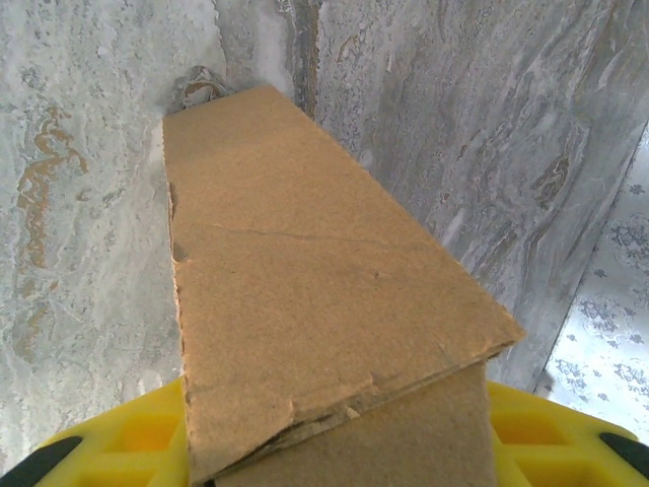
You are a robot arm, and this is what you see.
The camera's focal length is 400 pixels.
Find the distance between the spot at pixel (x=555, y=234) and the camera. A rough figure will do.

It's 41 cm away.

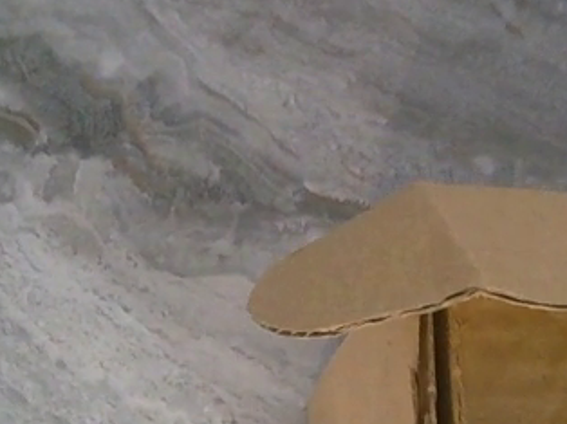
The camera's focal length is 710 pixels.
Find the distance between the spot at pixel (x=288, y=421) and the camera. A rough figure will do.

It's 27 cm away.

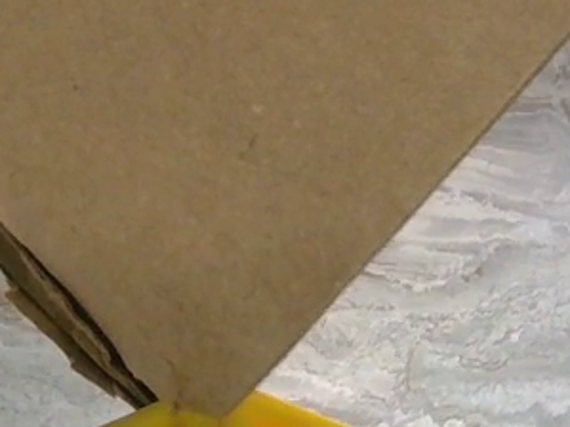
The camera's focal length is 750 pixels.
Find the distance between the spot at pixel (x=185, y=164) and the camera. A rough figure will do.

It's 8 cm away.

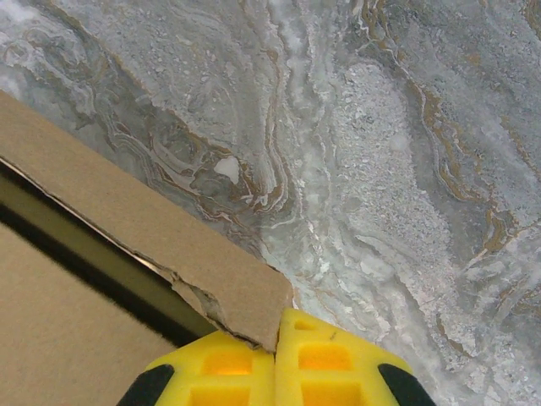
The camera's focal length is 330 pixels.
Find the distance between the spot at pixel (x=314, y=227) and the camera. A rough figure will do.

It's 25 cm away.

